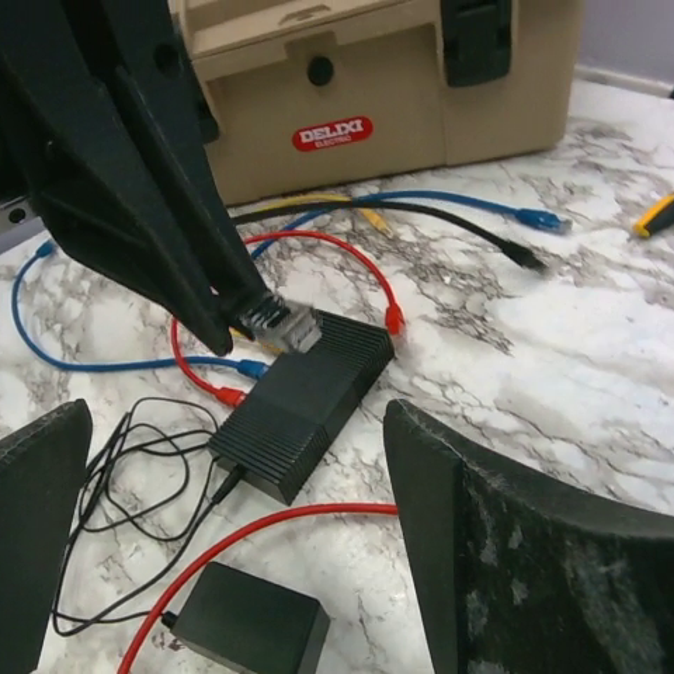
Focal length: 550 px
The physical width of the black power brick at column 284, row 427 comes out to 2.6 inches.
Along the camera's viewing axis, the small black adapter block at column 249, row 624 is 11.1 inches out.
